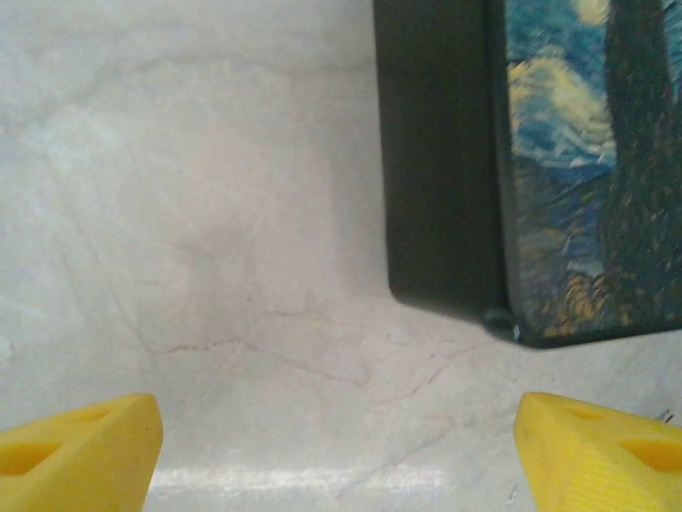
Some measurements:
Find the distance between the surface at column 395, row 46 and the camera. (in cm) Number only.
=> 17.1
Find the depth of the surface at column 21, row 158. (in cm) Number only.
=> 15.5
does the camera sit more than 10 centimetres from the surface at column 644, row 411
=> yes
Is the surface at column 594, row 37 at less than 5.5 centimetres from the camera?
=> no
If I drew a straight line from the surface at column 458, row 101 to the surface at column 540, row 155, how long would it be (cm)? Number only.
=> 2.9
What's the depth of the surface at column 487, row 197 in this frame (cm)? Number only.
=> 11.4
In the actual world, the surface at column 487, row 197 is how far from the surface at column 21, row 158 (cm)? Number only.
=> 16.6
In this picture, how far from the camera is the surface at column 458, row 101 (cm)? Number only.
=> 12.5
